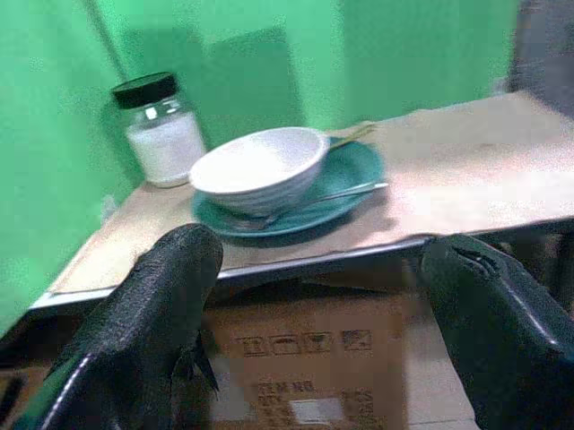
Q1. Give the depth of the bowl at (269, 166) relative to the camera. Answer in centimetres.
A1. 46.5 cm.

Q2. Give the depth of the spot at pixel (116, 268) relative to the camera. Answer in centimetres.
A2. 41.0 cm.

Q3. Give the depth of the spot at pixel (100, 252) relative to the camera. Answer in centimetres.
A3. 44.7 cm.

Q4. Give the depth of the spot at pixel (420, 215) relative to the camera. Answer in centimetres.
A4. 36.6 cm.

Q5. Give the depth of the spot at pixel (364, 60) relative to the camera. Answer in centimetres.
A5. 55.2 cm.

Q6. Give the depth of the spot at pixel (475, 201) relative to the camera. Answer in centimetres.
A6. 36.6 cm.

